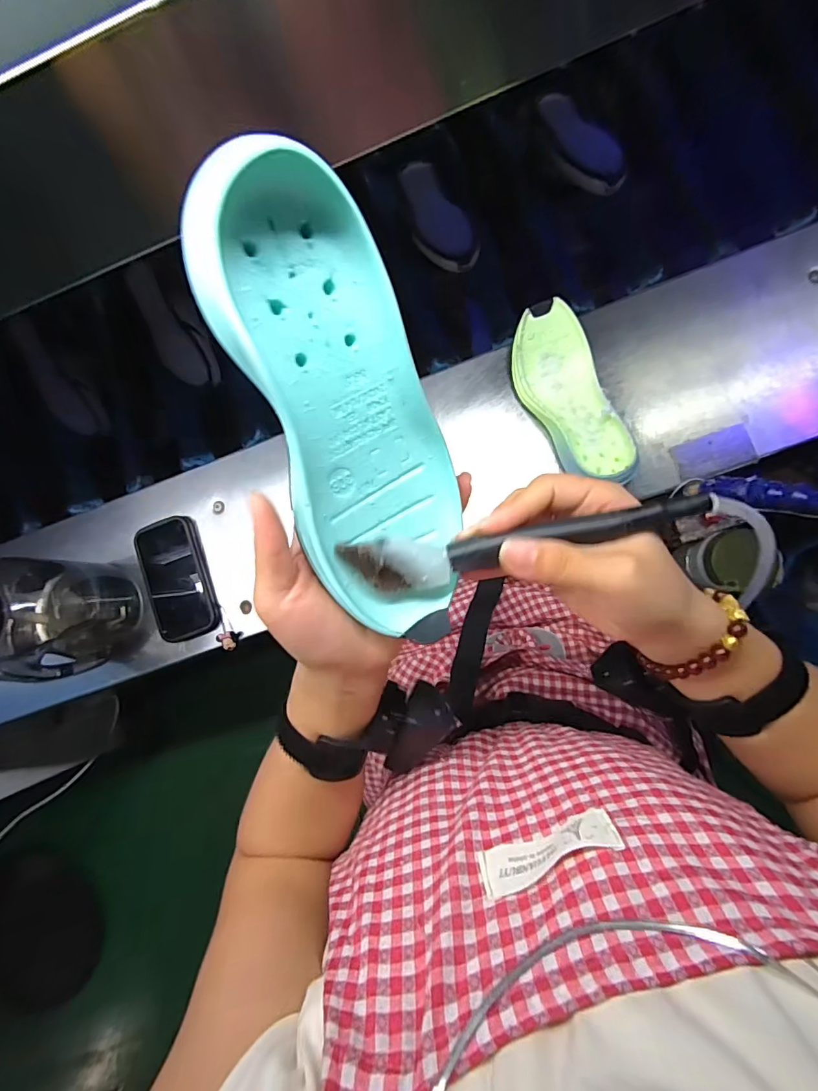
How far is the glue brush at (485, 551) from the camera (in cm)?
22.2
